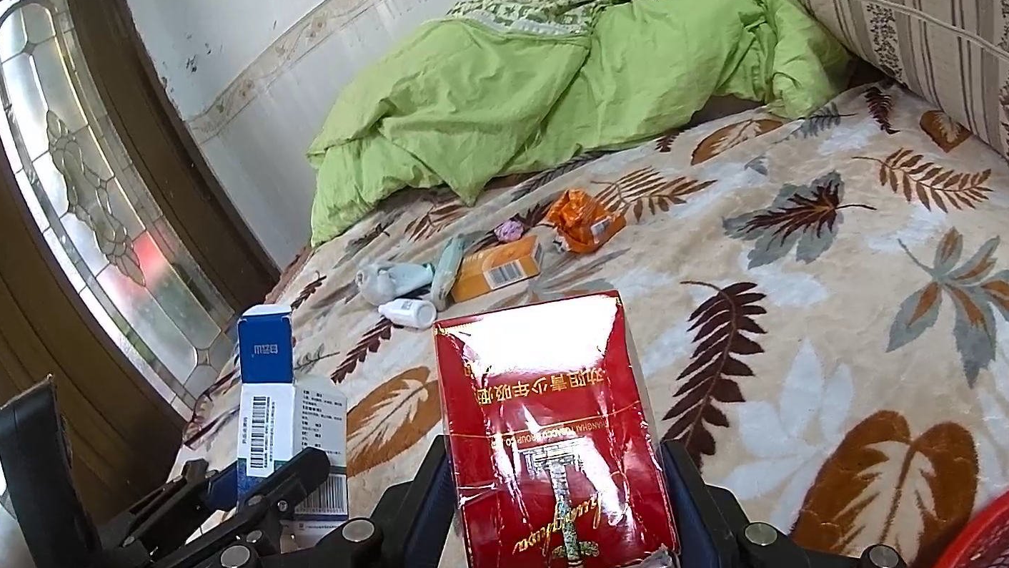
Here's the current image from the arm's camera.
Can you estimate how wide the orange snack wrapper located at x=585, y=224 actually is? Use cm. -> 5.6 cm
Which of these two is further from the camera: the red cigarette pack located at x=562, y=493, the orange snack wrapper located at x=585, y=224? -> the orange snack wrapper
